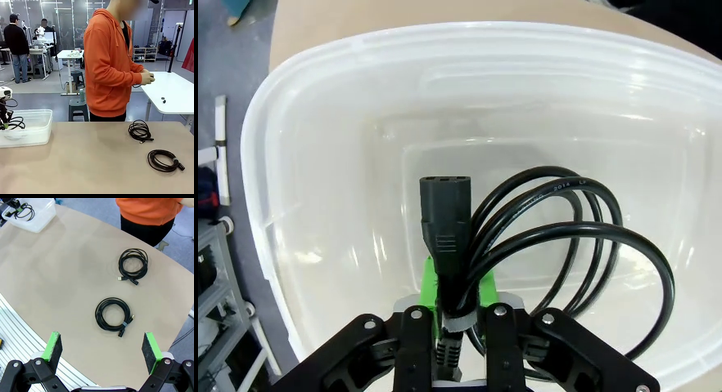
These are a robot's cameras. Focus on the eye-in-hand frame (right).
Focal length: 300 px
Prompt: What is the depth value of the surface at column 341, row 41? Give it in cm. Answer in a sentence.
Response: From the lens, the surface at column 341, row 41 is about 8.2 cm away.

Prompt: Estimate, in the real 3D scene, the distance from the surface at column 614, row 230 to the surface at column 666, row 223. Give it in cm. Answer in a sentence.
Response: The real-world distance between the surface at column 614, row 230 and the surface at column 666, row 223 is approximately 15.8 cm.

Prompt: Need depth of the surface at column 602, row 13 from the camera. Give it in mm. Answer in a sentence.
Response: Looking through the camera, the surface at column 602, row 13 is about 179 mm away.

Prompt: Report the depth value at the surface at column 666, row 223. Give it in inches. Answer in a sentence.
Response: In this image, the depth of the surface at column 666, row 223 is roughly 8.9 in.

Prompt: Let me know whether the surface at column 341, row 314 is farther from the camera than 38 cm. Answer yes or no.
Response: no

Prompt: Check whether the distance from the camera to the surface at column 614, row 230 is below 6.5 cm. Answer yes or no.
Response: no

